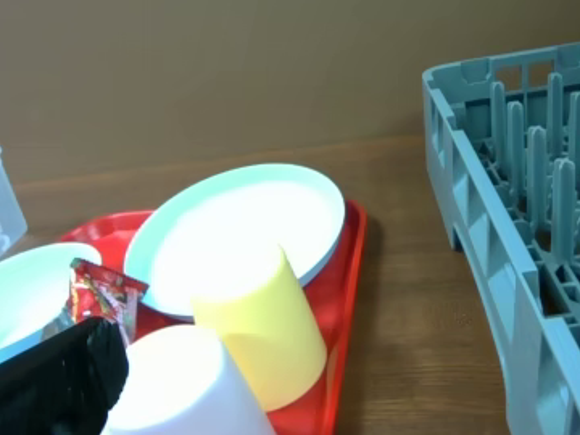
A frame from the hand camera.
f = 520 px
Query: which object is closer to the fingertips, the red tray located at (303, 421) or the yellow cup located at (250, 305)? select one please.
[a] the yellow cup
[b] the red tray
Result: a
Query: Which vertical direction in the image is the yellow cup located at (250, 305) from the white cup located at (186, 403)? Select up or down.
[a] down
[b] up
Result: b
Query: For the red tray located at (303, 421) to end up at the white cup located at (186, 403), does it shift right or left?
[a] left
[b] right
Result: a
